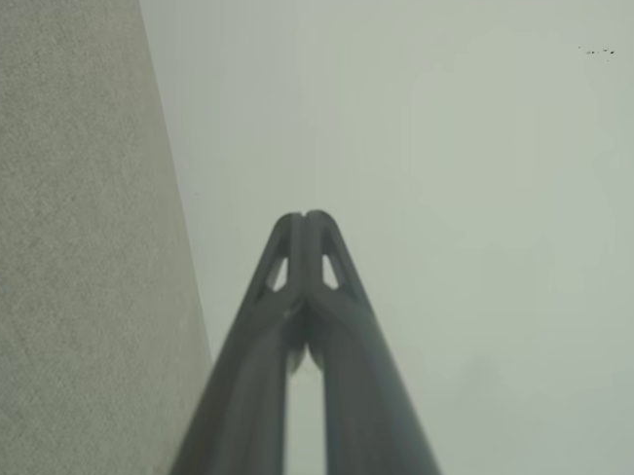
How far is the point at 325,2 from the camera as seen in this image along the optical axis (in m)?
0.54

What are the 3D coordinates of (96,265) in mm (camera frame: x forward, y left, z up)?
(283, 129, -16)

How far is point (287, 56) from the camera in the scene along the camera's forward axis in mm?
582

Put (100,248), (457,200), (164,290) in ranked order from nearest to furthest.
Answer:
(100,248)
(164,290)
(457,200)

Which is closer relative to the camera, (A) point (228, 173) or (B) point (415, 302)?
(A) point (228, 173)

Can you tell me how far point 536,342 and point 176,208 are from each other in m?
0.76

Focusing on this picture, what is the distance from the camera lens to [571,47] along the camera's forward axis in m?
0.57

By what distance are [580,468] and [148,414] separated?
1.01m

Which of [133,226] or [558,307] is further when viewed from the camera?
[558,307]

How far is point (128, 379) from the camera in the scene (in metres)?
0.33

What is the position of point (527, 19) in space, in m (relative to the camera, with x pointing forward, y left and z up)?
(0.552, -0.258, 0.266)

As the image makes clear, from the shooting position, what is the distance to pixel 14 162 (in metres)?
0.21

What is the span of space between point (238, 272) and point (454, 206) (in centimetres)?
36.7

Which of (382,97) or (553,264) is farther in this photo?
(553,264)

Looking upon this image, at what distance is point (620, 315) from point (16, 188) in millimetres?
964

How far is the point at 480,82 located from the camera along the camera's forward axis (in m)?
0.60

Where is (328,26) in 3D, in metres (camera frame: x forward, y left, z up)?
(0.559, -0.014, 0.257)

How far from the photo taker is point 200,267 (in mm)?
795

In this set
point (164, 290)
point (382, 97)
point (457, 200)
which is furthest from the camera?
point (457, 200)

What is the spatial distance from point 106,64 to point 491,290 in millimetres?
729

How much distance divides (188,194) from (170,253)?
12.37 inches

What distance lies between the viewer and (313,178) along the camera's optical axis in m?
0.70

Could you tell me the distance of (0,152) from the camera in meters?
0.20
